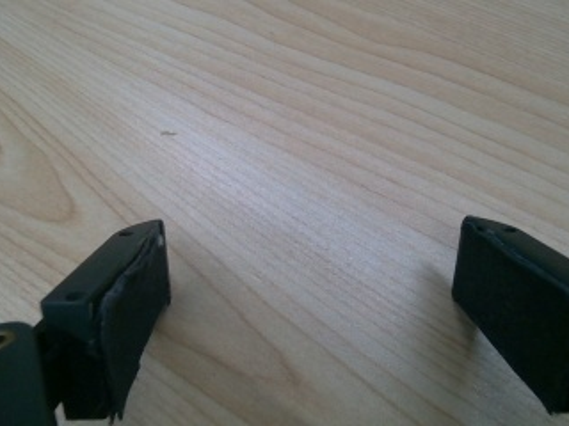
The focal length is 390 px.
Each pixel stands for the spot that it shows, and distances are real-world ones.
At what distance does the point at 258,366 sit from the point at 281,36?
124 mm

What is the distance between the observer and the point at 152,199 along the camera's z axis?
0.119 m

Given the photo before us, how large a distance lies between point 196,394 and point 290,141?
0.265 ft

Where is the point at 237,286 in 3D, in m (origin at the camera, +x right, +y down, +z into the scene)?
(-0.013, 0.020, 0.107)

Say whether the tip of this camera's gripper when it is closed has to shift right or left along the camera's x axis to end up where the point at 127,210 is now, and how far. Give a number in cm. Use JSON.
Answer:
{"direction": "left", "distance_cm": 5.5}

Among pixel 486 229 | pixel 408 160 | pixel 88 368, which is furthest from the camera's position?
pixel 408 160

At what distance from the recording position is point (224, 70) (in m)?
0.145

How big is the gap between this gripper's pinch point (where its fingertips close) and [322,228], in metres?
0.005

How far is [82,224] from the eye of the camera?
11.5 cm

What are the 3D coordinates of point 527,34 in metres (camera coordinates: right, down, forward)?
(0.099, -0.073, 0.157)

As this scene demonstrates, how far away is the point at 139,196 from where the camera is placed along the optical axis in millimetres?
119

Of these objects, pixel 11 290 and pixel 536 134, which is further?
pixel 536 134

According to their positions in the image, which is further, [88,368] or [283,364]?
[283,364]

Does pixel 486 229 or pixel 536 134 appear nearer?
pixel 486 229

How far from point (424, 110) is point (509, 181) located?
1.46 inches

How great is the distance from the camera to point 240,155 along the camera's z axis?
0.127 metres

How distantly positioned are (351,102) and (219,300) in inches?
3.26

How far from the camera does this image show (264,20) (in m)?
0.160

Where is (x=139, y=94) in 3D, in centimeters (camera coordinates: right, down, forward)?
(-5.2, -4.3, 13.9)

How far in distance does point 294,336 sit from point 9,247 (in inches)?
3.38

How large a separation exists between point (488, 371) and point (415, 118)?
83mm

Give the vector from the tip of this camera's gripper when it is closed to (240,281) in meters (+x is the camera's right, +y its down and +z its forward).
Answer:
(-0.020, 0.013, -0.005)

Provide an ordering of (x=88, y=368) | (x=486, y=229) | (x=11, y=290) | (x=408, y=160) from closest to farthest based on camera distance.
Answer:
(x=88, y=368) < (x=486, y=229) < (x=11, y=290) < (x=408, y=160)

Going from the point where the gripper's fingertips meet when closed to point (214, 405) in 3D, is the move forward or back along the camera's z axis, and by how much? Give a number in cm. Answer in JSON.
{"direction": "back", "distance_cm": 1.9}

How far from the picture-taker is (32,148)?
128mm

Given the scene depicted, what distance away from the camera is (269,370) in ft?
0.318

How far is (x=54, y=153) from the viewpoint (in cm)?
12.7
